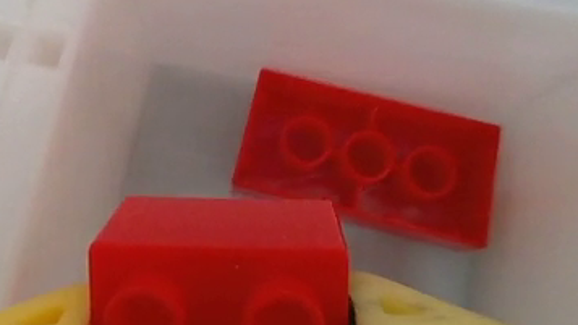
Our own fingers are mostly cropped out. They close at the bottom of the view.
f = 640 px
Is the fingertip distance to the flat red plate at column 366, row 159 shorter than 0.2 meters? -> yes
